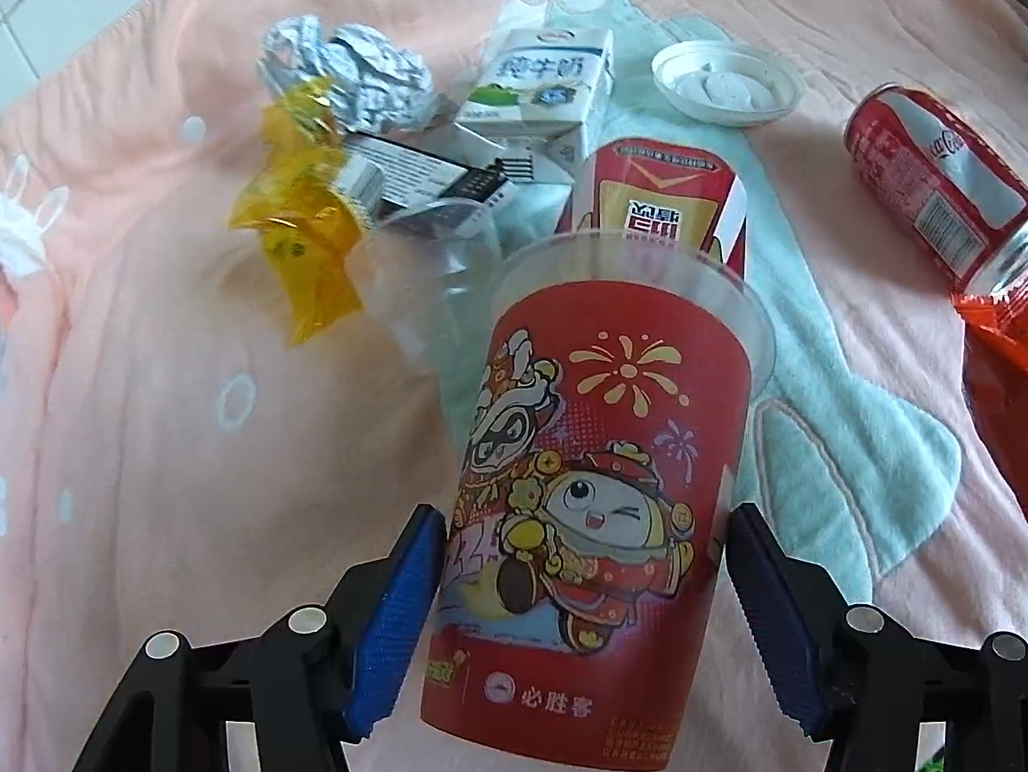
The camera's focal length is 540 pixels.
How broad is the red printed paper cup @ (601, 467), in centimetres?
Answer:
~5.9 centimetres
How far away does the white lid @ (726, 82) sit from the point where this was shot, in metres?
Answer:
~0.293 metres
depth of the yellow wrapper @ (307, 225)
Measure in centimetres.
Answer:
~16.6 centimetres
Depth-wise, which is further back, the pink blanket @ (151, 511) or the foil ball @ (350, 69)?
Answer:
The foil ball
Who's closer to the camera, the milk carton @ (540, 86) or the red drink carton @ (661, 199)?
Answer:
The red drink carton
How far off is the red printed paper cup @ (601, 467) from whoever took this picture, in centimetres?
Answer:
~10.1 centimetres
